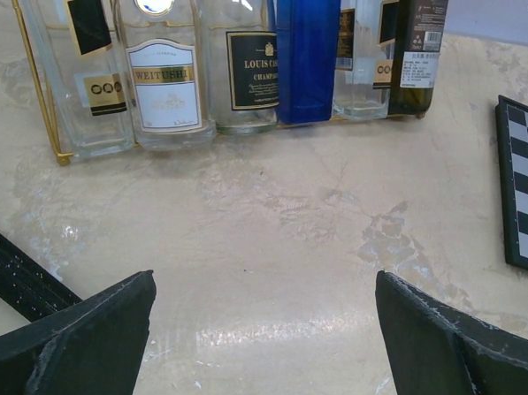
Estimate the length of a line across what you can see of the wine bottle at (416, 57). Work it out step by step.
True span ≈ 6.2 cm
Edge pixels: (394, 54), (438, 60)
Span in the image = √((438 − 394)² + (60 − 54)²) = 44 px
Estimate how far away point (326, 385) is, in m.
0.390
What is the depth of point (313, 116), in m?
0.492
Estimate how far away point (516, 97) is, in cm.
69.5
